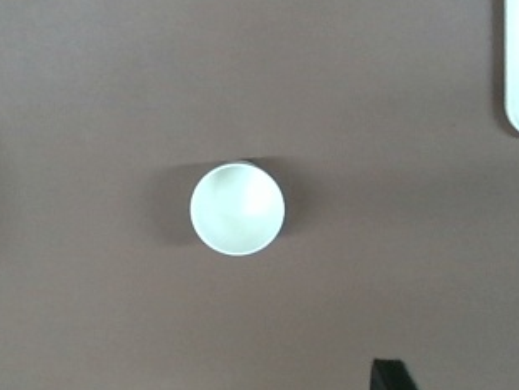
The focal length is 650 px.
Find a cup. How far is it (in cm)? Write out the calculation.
Pixel: (238, 205)
Opposite edges: (204, 242), (270, 176)
Size in the image = √((270 − 204)² + (242 − 176)²) = 93 px
True size ≈ 8.0 cm
Distance = focal length × true size ÷ size in the image = 650 × 8.0 ÷ 93 = 55.9 cm
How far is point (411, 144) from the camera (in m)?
0.609
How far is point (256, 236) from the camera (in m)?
0.553
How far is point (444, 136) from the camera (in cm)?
60.7
